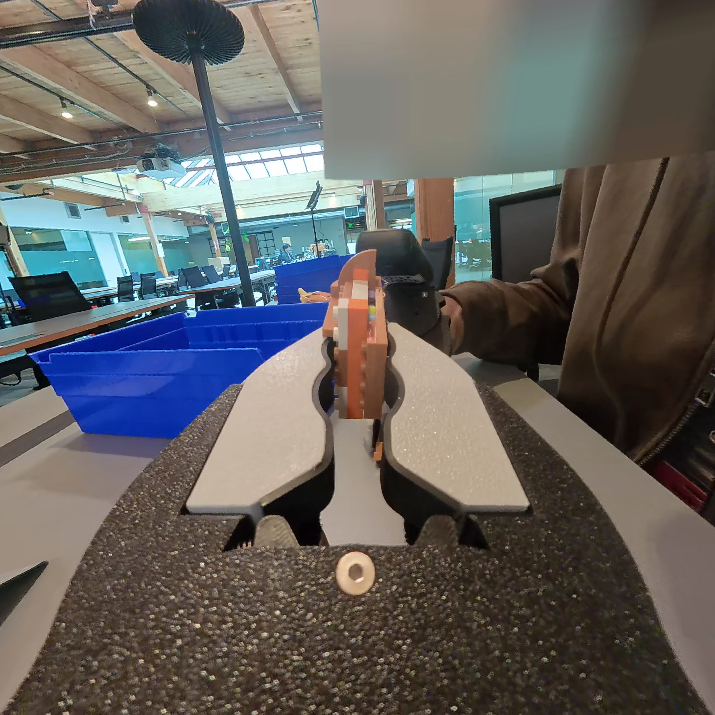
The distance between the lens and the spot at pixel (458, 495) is 65mm.
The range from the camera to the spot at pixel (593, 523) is 60mm.
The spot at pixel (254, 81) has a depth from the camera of 4323mm.
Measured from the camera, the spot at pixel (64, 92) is 3720mm away.
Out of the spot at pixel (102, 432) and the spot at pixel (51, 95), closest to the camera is the spot at pixel (102, 432).
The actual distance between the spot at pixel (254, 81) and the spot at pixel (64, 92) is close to 2185mm.
